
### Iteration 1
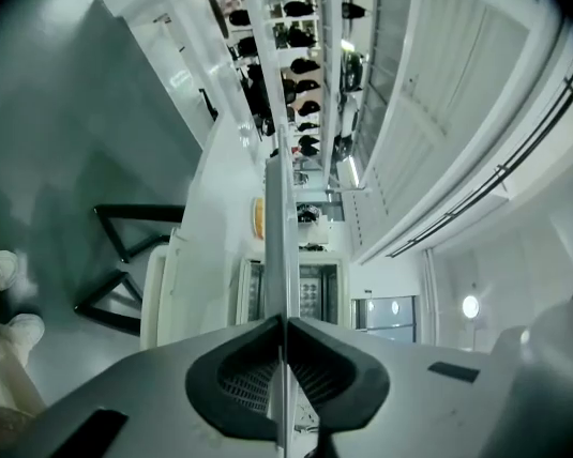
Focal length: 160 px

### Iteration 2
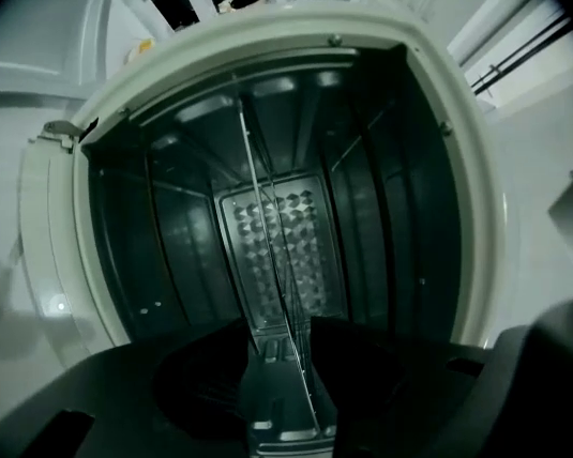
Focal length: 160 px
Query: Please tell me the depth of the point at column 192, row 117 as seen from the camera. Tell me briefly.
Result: Roughly 8.7 cm.
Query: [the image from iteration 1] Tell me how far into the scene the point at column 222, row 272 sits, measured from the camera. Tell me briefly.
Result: I'd say 30.2 cm.
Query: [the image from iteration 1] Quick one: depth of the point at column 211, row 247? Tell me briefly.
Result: I'd estimate 27.1 cm.
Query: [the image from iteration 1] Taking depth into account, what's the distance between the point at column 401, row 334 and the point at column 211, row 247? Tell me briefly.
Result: It's about 568.2 cm.
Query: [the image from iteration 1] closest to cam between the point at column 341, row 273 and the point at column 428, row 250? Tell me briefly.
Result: I'd say the point at column 341, row 273.
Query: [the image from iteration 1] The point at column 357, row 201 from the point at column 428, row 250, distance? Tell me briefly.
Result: roughly 264.3 cm
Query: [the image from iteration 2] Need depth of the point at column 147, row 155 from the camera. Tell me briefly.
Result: The camera is 10.5 cm from the point at column 147, row 155.
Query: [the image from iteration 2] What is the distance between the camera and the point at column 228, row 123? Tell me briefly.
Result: Its depth is about 10.9 cm.
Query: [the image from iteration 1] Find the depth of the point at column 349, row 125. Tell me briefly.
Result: About 115.6 cm.
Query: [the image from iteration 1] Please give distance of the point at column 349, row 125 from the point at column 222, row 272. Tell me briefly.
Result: roughly 140.5 cm
